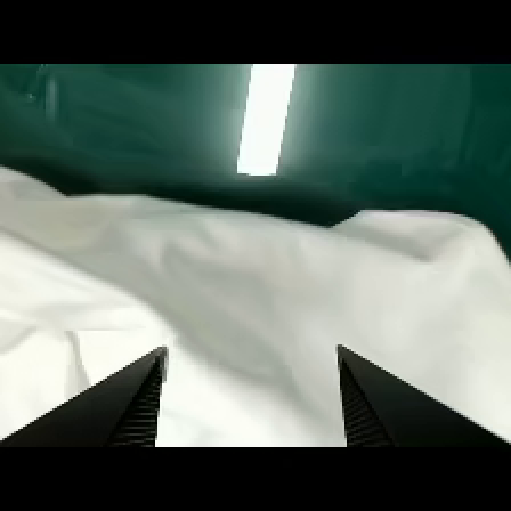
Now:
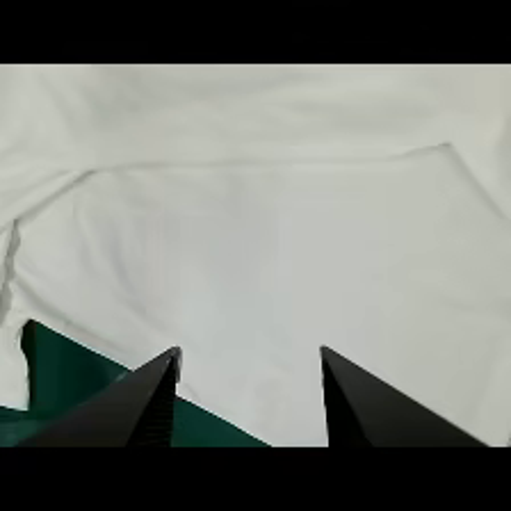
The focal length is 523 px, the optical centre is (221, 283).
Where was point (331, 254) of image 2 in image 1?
[307, 270]
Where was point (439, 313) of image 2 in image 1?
[457, 363]
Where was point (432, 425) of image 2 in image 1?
on the gripper
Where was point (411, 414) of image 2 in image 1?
on the gripper
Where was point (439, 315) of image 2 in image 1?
[457, 366]
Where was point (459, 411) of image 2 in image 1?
out of view
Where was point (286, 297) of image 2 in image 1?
[240, 322]
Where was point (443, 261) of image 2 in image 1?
[473, 294]
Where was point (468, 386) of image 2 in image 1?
out of view
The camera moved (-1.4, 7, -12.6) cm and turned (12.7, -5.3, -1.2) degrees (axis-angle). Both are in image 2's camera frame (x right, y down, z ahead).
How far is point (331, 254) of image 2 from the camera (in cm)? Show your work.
Match in image 1: (307, 270)
Lens distortion: small
Without the rotation = (307, 270) rotated by (-12.7, 5.3, 1.2) degrees = (359, 391)
Shift in y = 391 - 254 = 137 px
Pixels from centre = 391 - 283 = 108 px
Depth = (focal length * move down - pixels from centre * move ahead) / shift = (523 * 7 - 108 * (-12.6)) / 137 = (3661 - (-1360.8)) / 137 = 5021.8 / 137 = 36.7 cm
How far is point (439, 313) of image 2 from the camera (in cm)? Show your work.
Match in image 1: (457, 363)
Lens distortion: small
Without the rotation = (457, 363) rotated by (-12.7, 5.3, 1.2) degrees = (533, 502)
Shift in y = 502 - 313 = 189 px
Pixels from centre = 502 - 283 = 219 px
Depth = (focal length * move down - pixels from centre * move ahead) / shift = (523 * 7 - 219 * (-12.6)) / 189 = (3661 - (-2759.4)) / 189 = 6420.4 / 189 = 34.0 cm
